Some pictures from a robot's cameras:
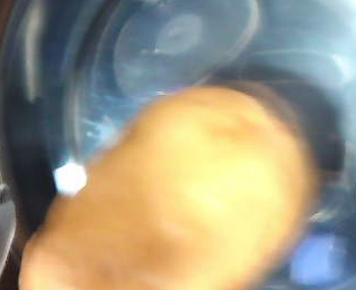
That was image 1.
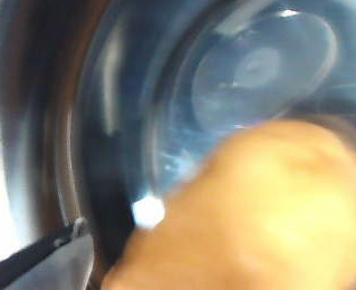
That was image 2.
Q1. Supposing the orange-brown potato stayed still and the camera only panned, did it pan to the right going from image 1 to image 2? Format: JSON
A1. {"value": "no"}

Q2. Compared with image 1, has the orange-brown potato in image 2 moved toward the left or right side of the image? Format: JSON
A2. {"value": "right"}

